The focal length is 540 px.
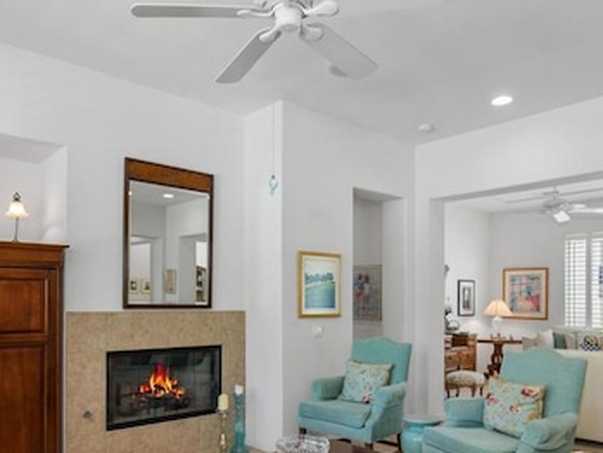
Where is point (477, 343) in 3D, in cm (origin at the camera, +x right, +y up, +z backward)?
(296, -198, -917)

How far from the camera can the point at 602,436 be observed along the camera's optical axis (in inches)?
187

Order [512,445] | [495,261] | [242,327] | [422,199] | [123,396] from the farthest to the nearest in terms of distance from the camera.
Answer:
[495,261] → [422,199] → [242,327] → [123,396] → [512,445]

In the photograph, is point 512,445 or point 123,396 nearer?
point 512,445

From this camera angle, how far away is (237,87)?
448 cm

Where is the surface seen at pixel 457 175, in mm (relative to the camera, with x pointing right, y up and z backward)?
(1589, 507, -5747)

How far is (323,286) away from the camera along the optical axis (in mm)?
5001

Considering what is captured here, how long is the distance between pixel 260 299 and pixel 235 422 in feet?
3.60

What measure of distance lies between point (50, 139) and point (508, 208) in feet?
25.1

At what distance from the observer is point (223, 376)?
15.5ft

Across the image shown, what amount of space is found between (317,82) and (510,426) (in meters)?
2.86

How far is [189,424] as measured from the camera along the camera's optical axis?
14.6 feet

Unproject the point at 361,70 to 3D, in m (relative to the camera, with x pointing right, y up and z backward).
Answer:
(0.33, 0.85, -3.11)

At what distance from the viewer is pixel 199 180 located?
4788 mm

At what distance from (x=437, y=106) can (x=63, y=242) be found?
3.33 metres

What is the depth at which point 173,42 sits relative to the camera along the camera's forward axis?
3.70 metres

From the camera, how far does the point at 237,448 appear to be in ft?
14.5

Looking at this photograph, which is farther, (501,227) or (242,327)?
(501,227)

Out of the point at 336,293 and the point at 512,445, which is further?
the point at 336,293

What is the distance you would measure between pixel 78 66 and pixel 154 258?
5.12ft

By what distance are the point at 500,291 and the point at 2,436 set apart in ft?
27.7

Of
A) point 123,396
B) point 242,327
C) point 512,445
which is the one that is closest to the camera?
point 512,445

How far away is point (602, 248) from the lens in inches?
343
